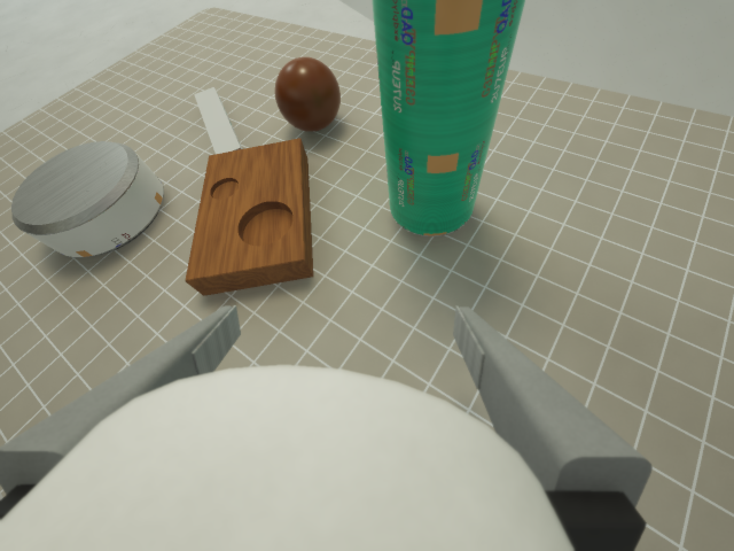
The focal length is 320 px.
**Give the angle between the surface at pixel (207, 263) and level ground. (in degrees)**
0°.

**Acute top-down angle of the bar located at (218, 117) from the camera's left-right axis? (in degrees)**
64°.

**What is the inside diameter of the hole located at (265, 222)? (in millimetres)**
35 mm.

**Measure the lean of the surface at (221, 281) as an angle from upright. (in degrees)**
0°.

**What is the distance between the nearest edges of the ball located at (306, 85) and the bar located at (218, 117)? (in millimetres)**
40 mm.

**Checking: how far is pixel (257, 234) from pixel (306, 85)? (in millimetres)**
113 mm.

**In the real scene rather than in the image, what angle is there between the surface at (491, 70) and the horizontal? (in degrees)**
90°.

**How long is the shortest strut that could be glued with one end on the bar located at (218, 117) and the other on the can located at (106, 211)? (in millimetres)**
47 mm.

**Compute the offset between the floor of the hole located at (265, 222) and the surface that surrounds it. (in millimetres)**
7 mm.

